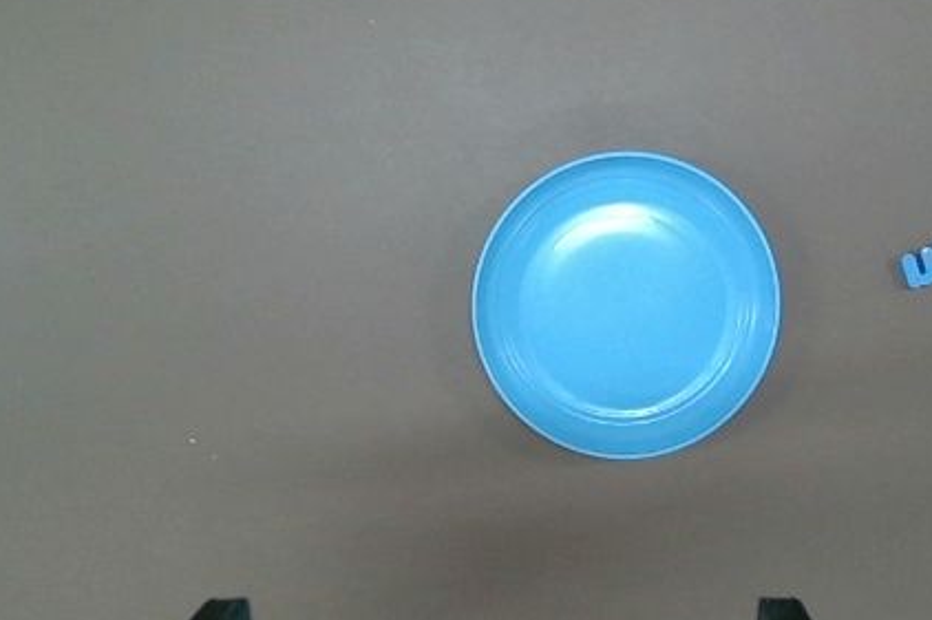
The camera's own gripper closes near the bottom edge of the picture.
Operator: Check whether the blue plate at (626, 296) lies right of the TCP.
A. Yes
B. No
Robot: A.
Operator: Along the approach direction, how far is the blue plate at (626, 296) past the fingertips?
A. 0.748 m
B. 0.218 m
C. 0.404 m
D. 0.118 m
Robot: C.
